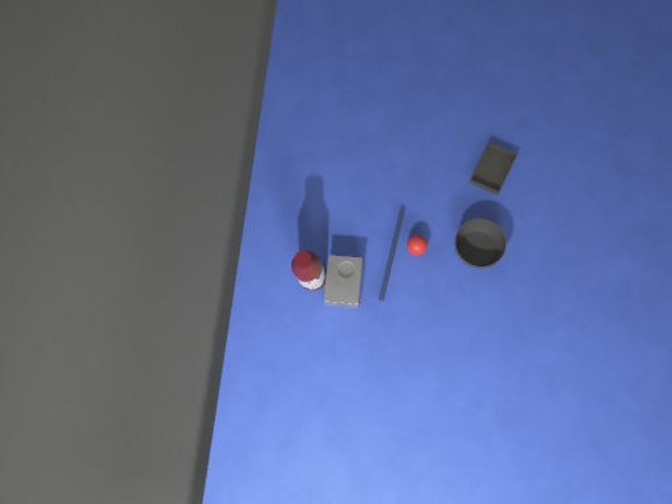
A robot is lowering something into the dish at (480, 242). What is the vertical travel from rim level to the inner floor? 1.6 inches.
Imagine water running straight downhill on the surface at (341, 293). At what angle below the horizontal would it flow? 0 deg.
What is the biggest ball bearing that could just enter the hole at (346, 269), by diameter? 1.3 inches.
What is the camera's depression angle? 75 deg.
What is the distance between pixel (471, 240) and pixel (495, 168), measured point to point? 6.3 inches.
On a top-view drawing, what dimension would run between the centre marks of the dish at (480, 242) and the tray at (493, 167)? 6.7 inches.
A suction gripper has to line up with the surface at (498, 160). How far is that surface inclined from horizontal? 0 deg.
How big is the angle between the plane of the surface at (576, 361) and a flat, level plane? 0 deg.
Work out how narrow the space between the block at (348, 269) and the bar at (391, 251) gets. 1.4 inches.
